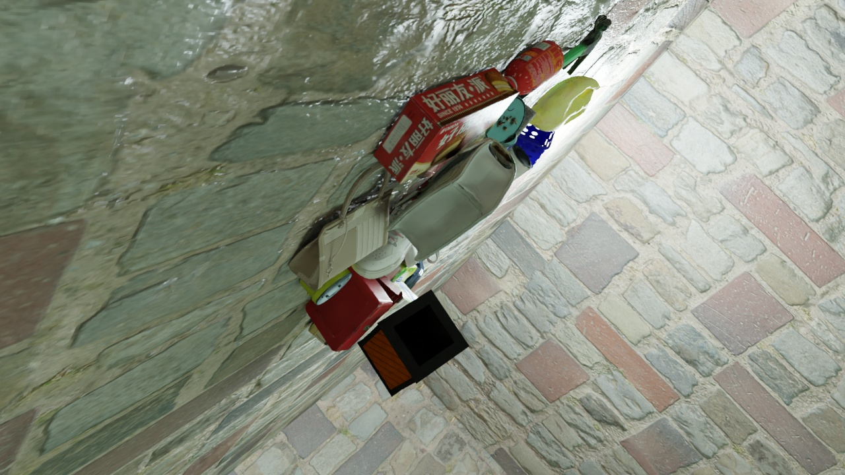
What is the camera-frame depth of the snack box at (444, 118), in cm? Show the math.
Edges: (382, 165), (495, 68)
True span parallel to the image plane: about 21.5 cm
Span in the image = sqrt((495 - 382)^2 + (165 - 68)^2) = 149 px
Focal length: about 610 px
Distance = focal length * true span / span in the image = 610 * 21.5 / 149 = 88.0 cm
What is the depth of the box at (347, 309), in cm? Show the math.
Edges: (318, 338), (381, 278)
True span parallel to the image plane: about 17.7 cm
Span in the image = sqrt((381 - 318)^2 + (338 - 278)^2) = 87 px
Distance = focal length * true span / span in the image = 610 * 17.7 / 87 = 124.1 cm
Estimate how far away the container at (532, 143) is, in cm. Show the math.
Edges: (553, 131), (524, 164)
True span parallel to the image plane: about 10.1 cm
Span in the image = sqrt((553 - 524)^2 + (164 - 131)^2) = 44 px
Distance = focal length * true span / span in the image = 610 * 10.1 / 44 = 140.0 cm
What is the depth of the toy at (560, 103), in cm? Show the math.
Edges: (536, 128), (592, 78)
True span parallel to the image plane: about 15.7 cm
Span in the image = sqrt((592 - 536)^2 + (128 - 78)^2) = 75 px
Distance = focal length * true span / span in the image = 610 * 15.7 / 75 = 127.7 cm
